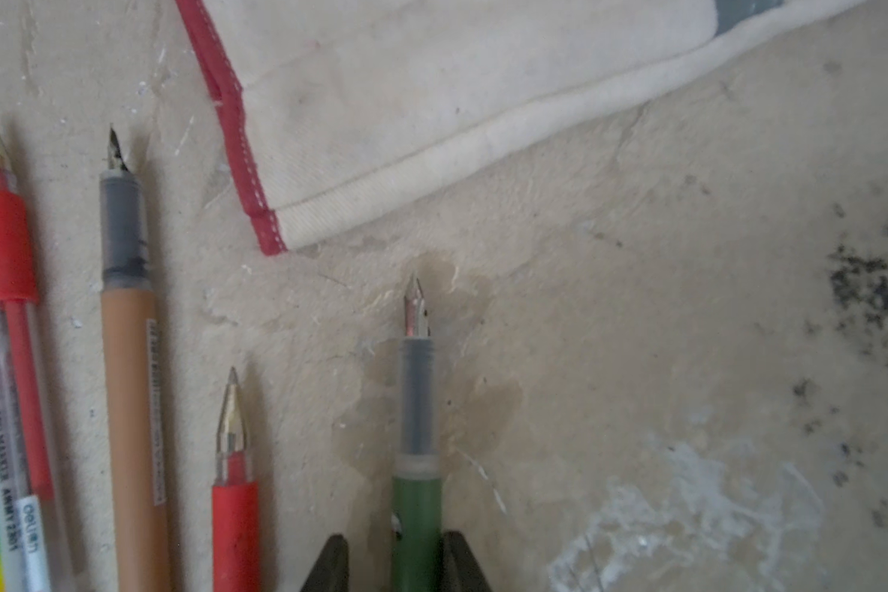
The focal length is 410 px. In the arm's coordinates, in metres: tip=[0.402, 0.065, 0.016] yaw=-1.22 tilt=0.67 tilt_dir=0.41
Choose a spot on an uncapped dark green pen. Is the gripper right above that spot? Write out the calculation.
Uncapped dark green pen: pixel (416, 507)
Going straight down, the gripper lands at: (386, 559)
Error right in the picture ≈ 0.007 m
Error up in the picture ≈ 0.011 m
Picture right, in the arm's axes = (cos(yaw), sin(yaw)) = (cos(-1.22), sin(-1.22)) = (0.344, -0.939)
Picture up, in the arm's axes = (-sin(yaw), cos(yaw)) = (0.939, 0.344)
Move = error right × picture right + error up × picture up = 0.007 × (0.344, -0.939) + 0.011 × (0.939, 0.344) = (0.013, -0.003) m
Goal = tip + move = (0.402, 0.065) + (0.013, -0.003) = (0.415, 0.062) m
Distance to move = √(0.013² + (-0.003)²) = 0.013 m
Lined up (within 0.02 m)? 0.013 < 0.02, so yes
